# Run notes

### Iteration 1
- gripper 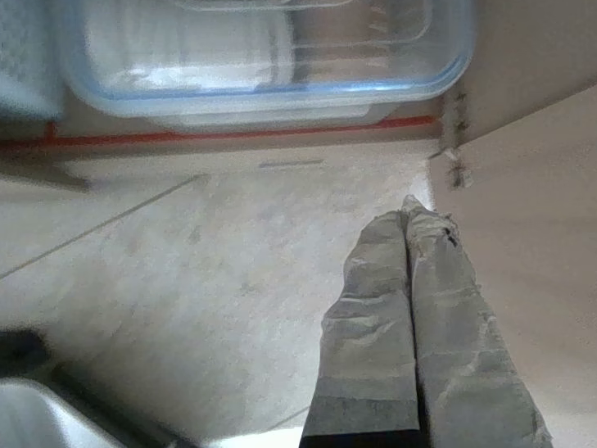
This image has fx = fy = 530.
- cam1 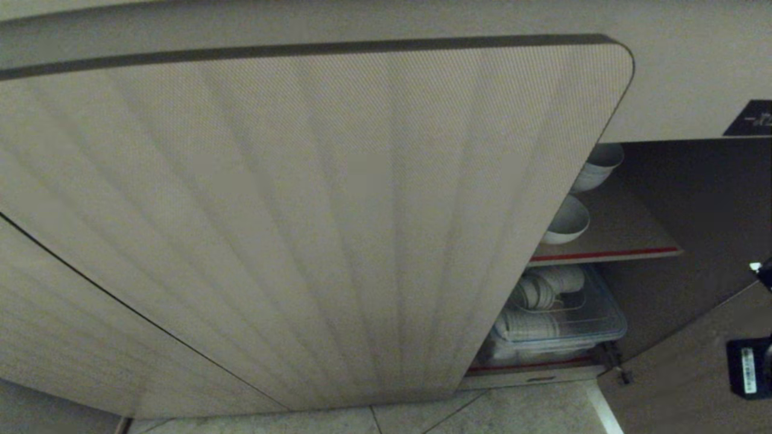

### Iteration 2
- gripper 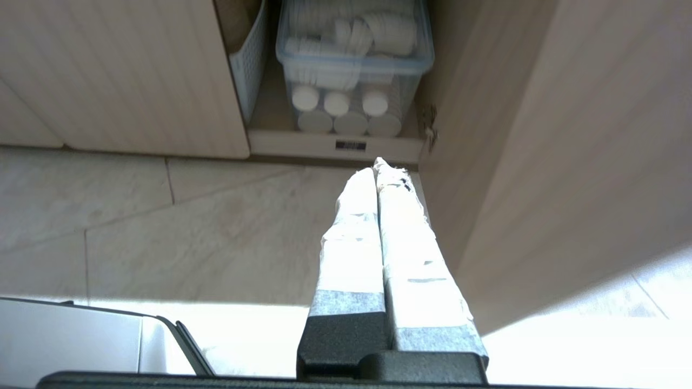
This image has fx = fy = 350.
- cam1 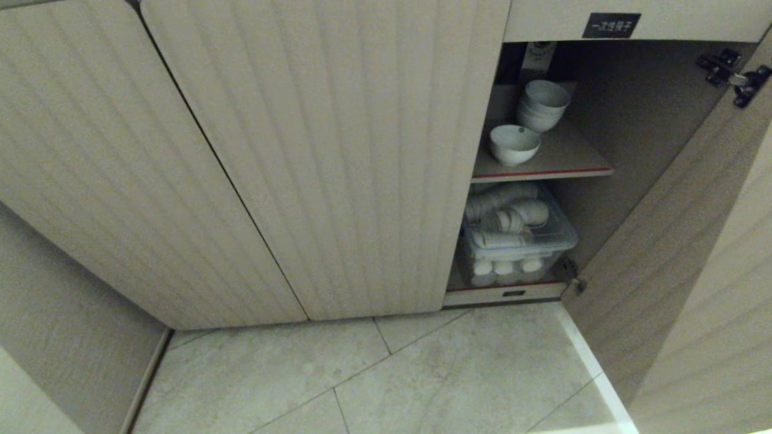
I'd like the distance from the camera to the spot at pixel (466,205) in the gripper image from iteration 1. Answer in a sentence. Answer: The camera is 52.4 cm from the spot at pixel (466,205) in the gripper image from iteration 1.
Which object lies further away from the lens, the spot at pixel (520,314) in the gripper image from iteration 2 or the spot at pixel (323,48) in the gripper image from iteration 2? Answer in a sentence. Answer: The spot at pixel (323,48) in the gripper image from iteration 2 is further away.
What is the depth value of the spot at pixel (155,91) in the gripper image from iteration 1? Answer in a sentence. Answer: It's roughly 40.7 cm from the lens.
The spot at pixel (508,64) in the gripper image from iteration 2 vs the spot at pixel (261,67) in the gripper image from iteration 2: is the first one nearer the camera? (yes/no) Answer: yes
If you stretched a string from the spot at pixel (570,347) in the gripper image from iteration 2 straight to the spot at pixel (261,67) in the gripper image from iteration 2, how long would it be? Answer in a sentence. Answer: My estimate is 92.3 cm.
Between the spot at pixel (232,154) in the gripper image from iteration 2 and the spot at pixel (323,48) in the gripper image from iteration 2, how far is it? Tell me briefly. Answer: Roughly 32.9 cm.
